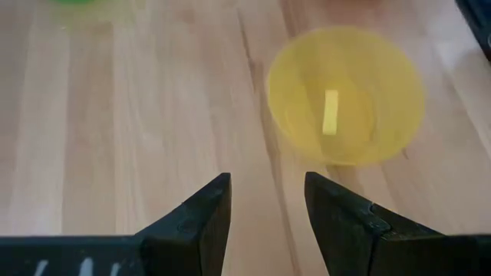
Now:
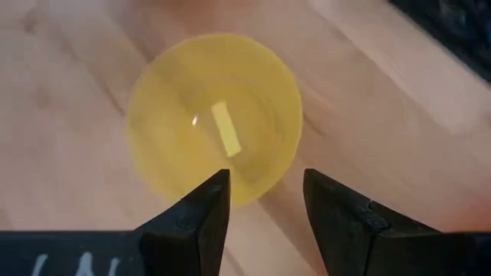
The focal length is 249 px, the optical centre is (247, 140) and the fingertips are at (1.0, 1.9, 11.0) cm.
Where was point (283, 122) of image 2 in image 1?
[382, 128]
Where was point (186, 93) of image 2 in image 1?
[309, 74]
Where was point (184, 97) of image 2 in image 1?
[306, 76]
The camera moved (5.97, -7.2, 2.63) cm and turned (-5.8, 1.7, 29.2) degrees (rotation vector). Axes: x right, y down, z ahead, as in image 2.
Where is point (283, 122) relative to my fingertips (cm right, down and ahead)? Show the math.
Match in image 1: (382, 128)
Lens distortion: small
With the camera's turn undone = (382, 128) rotated by (5.8, -1.7, -29.2) degrees = (347, 41)
Parallax in y = 41 - 122 = -81 px
Pixels from centre = 41 - 140 = -99 px
Depth = (focal length * move down - pixels from centre * move ahead) / parallax = (249 * (-7.2) - (-99) * 2.63) / (-81) = (-1792.8 - (-260.37)) / (-81) = -1532.43 / (-81) = 18.9 cm
Right of the camera = (x - centre x) * depth / focal length = (283 - 247) * 18.9 / 249 = 2.7 cm
Down from the camera = (y - centre y) * depth / focal length = (122 - 140) * 18.9 / 249 = -1.4 cm
From the fingertips = (right, down, depth) - fingertips = (2.7, -1.4, 18.9) - (1.0, 1.9, 11.0) = (1.7, -3.3, 7.9) cm
Between the fingers? no
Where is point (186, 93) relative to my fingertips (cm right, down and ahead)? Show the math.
Match in image 1: (309, 74)
Lens distortion: small
With the camera's turn undone = (309, 74) rotated by (5.8, -1.7, -29.2) degrees = (256, 27)
Parallax in x = 256 - 186 = 70 px
Pixels from centre = 256 - 247 = 9 px
Depth = (focal length * move right - pixels from centre * move ahead) / parallax = (249 * 5.97 - 9 * 2.63) / 70 = (1486.53 - 23.67) / 70 = 1462.86 / 70 = 20.9 cm
Right of the camera = (x - centre x) * depth / focal length = (186 - 247) * 20.9 / 249 = -5.1 cm
Down from the camera = (y - centre y) * depth / focal length = (93 - 140) * 20.9 / 249 = -3.9 cm
From the fingertips = (right, down, depth) - fingertips = (-5.1, -3.9, 20.9) - (1.0, 1.9, 11.0) = (-6.1, -5.8, 9.9) cm
Between the fingers? no
